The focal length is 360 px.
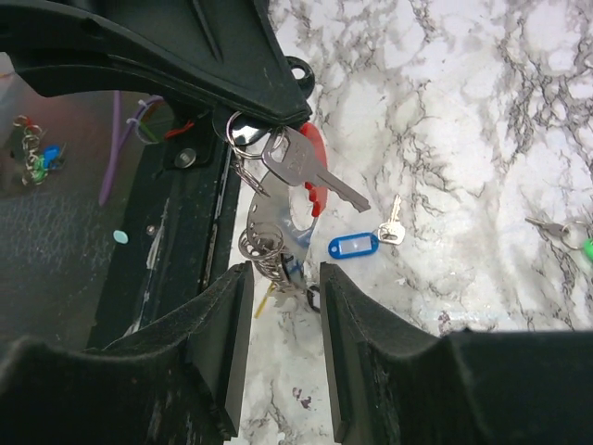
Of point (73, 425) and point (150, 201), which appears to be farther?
point (150, 201)

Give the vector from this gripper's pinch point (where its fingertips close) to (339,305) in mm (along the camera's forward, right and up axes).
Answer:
(-52, 17, -2)

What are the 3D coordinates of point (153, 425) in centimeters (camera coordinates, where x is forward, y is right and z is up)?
(6.0, -2.4, -3.4)

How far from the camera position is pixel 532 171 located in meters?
0.332

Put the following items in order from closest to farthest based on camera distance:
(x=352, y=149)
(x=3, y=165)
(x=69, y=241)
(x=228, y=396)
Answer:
(x=228, y=396) → (x=352, y=149) → (x=69, y=241) → (x=3, y=165)

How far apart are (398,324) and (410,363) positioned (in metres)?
0.044

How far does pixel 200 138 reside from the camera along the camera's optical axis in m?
0.470

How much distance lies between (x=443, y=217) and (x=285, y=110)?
24.7 centimetres

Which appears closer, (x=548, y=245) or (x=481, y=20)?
(x=548, y=245)

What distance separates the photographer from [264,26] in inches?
5.51

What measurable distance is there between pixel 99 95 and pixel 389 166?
0.497 meters

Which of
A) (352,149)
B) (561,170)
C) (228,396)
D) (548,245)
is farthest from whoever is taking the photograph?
(352,149)

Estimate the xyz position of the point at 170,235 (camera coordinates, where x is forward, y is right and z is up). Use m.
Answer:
(0.422, -0.151, -0.011)

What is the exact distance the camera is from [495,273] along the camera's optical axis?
30.4 centimetres

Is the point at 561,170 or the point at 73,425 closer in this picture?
the point at 73,425

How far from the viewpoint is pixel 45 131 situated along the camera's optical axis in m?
0.592

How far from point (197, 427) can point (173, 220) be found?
38.0 centimetres

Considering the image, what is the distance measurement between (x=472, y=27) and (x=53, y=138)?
62.7cm

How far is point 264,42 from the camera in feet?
0.465

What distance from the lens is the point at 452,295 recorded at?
30.6cm

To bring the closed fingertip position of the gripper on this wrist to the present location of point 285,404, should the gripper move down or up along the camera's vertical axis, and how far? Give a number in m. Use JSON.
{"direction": "down", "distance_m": 0.133}

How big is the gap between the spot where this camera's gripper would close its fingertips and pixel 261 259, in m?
0.021

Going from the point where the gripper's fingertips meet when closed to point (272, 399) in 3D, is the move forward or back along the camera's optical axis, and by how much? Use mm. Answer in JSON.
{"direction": "forward", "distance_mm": 163}

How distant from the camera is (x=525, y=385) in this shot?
30 millimetres

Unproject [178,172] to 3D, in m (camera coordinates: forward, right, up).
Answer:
(0.462, -0.154, 0.067)

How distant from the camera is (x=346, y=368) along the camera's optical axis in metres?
0.080

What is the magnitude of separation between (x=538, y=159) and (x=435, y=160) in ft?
0.301
